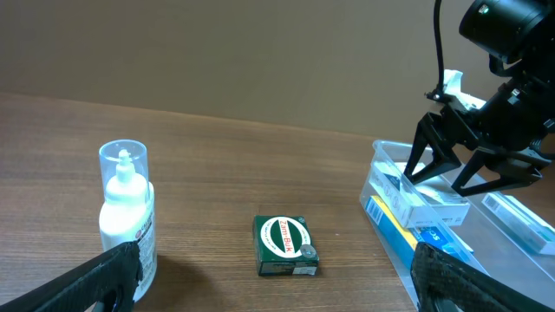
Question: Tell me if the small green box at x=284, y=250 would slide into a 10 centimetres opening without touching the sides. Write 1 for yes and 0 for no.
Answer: 1

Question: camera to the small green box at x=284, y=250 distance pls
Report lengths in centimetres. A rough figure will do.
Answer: About 29 centimetres

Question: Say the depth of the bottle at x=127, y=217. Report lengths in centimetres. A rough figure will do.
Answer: About 20 centimetres

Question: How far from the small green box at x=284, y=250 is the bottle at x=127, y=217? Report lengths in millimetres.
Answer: About 157 millimetres

